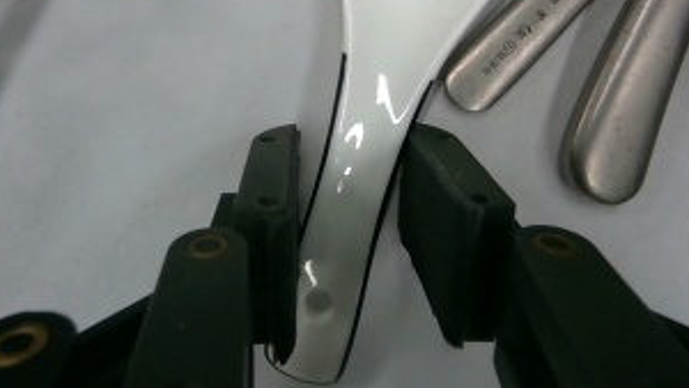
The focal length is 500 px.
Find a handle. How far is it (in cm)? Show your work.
Pixel: (618, 113)
Opposite edges: (613, 29), (682, 54)
Size in the image = sqrt((682 - 613)^2 + (54 - 29)^2) = 73 px
Real size ≈ 1.5 cm
Distance from the camera = focal length * real size / size in the image = 500 * 1.5 / 73 = 10.3 cm
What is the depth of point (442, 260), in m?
0.078
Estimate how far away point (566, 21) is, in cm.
11.1
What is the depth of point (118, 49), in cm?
11.3
